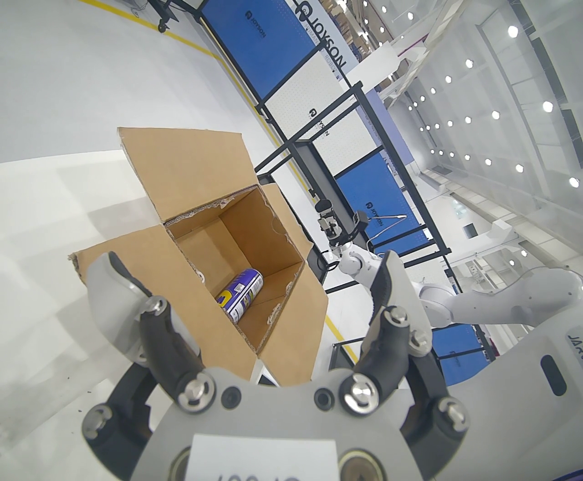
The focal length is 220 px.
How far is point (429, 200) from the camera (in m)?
5.126
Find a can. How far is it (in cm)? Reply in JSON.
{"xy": [239, 294], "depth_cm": 46.2}
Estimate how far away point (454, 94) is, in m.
4.307
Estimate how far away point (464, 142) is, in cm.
483.1
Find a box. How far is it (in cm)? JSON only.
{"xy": [196, 181], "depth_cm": 34.3}
